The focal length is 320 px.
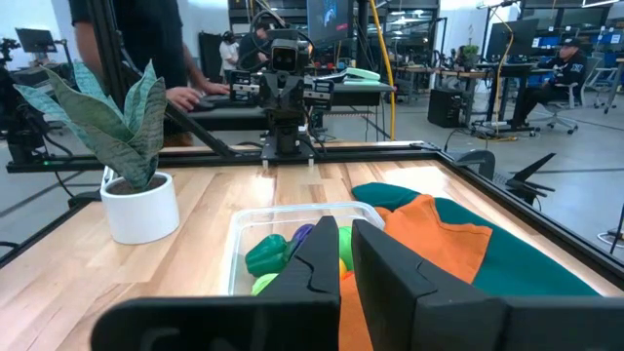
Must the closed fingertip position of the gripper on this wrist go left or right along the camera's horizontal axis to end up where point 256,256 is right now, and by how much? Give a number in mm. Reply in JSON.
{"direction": "left", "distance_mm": 68}

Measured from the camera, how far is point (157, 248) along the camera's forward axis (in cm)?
43.3

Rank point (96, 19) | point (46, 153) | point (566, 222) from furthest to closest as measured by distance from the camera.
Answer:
point (566, 222), point (46, 153), point (96, 19)

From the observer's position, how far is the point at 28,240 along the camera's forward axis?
453mm

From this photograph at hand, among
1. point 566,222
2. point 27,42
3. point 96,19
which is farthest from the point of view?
point 27,42

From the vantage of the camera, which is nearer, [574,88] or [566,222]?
[566,222]

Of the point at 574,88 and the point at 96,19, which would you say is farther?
the point at 574,88

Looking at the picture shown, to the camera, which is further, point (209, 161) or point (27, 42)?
point (27, 42)

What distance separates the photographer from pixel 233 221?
0.361 meters

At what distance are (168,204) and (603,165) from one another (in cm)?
454.4

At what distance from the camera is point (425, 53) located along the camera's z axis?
199.01 inches

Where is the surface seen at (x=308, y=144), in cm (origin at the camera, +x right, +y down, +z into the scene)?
(-0.1, -8.3, 78.2)

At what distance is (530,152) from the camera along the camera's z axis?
384.6 cm

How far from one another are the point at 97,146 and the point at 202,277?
19.6cm

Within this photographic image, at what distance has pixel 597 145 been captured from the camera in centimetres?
408.7

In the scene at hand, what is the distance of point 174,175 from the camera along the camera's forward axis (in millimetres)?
700

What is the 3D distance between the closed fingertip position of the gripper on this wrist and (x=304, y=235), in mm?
251

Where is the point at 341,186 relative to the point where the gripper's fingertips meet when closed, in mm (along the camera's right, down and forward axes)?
(54, -3, 517)

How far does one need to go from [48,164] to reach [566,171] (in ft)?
13.695

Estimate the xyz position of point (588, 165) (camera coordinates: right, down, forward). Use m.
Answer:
(3.077, -0.147, 3.442)

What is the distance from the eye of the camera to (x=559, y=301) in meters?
0.036

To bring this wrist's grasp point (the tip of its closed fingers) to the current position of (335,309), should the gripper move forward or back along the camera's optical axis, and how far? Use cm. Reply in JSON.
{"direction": "back", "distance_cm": 7.3}

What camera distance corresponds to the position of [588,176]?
3122mm

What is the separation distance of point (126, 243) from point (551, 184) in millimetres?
3589

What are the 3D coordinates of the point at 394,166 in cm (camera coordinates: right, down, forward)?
(19.9, -2.9, 73.6)

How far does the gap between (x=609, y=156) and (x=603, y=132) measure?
56.59 inches
